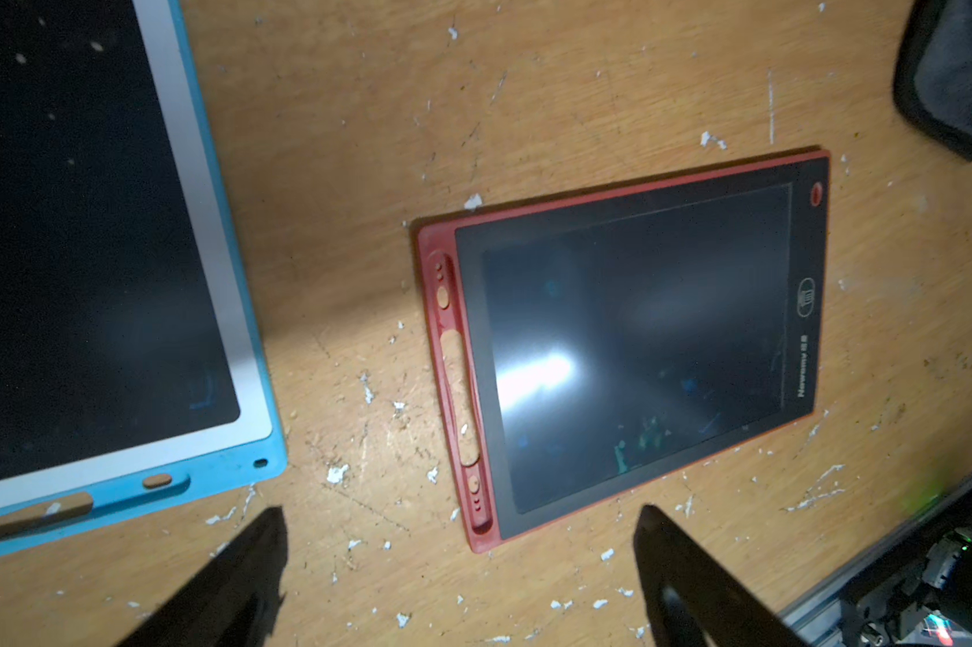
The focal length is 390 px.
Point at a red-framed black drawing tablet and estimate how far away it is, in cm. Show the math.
Pixel: (628, 345)
Edges: (616, 186), (669, 472)
Size in the image = sqrt((669 - 616)^2 + (472 - 186)^2) = 291 px
True size: about 14.6 cm
Depth = focal length * true size / size in the image = 390 * 14.6 / 291 = 19.6 cm
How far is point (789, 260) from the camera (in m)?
0.21
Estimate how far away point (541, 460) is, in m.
0.18
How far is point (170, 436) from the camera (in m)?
0.14
